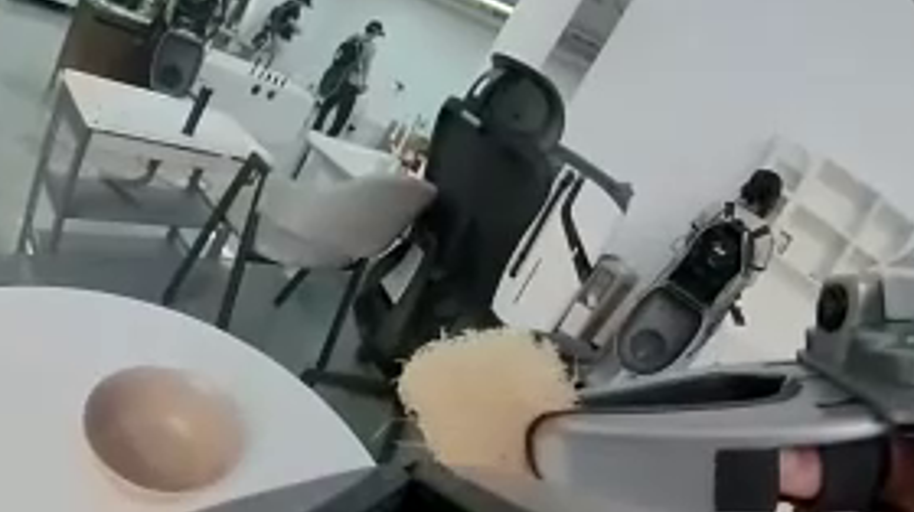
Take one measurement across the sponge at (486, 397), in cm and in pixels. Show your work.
Physical size ≈ 4.5 cm
Edges: (415, 355), (532, 425)
Apparent size = √((532 - 415)² + (425 - 355)²) = 136 px
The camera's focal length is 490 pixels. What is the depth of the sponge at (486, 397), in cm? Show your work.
Depth = focal length × physical size / apparent size = 490 × 4.5 / 136 = 16.2 cm
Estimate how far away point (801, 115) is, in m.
2.442
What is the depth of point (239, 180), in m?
1.277
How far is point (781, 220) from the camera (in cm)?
248.0
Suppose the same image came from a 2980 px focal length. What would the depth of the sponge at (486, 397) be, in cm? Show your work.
Depth = focal length × physical size / apparent size = 2980 × 4.5 / 136 = 98.6 cm
